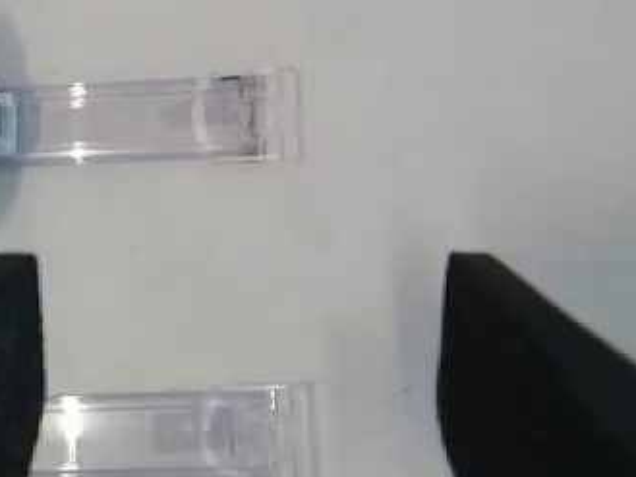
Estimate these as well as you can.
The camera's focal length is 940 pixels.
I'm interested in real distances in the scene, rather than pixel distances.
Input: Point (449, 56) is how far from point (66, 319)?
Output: Approximately 18.8 centimetres.
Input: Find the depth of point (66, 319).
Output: Approximately 37.7 centimetres.
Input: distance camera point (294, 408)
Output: Approximately 37.4 centimetres.
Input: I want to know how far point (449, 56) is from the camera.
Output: Approximately 38.5 centimetres.
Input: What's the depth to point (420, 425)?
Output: Approximately 37.3 centimetres.
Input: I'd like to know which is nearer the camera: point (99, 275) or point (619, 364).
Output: Point (619, 364).
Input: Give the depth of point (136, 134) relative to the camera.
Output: Approximately 38.3 centimetres.
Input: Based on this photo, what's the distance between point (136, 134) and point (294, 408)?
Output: Approximately 12.6 centimetres.
